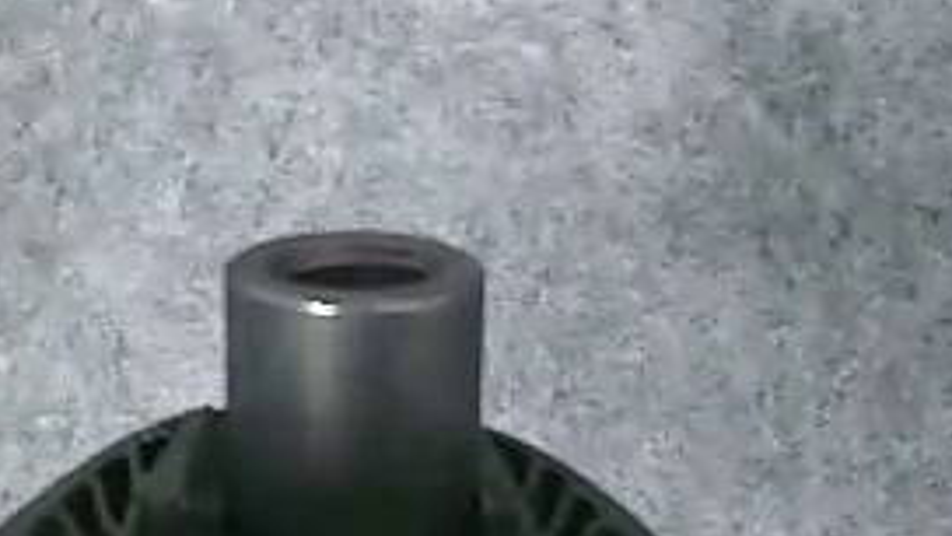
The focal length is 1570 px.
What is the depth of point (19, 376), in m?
0.226
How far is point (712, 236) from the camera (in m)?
0.213
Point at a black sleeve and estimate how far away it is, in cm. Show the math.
Position in the image: (348, 471)
Edge pixels: (225, 499), (477, 499)
Size in pixels = 477 - 225 = 252 px
Physical size ~ 1.9 cm
Distance from the camera = focal length * physical size / size in pixels = 1570 * 1.9 / 252 = 11.8 cm
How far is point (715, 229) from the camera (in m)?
0.213
